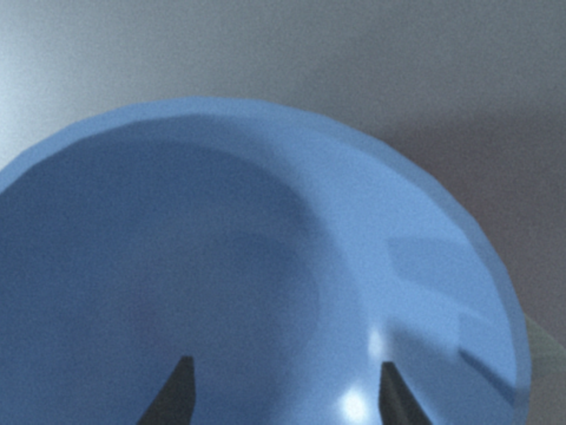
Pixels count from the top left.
Operator: What distance is there between the bowl at (218, 279) and the spot at (153, 273) in cm?
Robot: 2.1 cm.
Operator: How far away does the bowl at (218, 279) sit from the point where this was shot in cm?
Robot: 12.8 cm.
Operator: What's the distance to the spot at (507, 191) from the camera position in cm?
Robot: 12.4 cm.
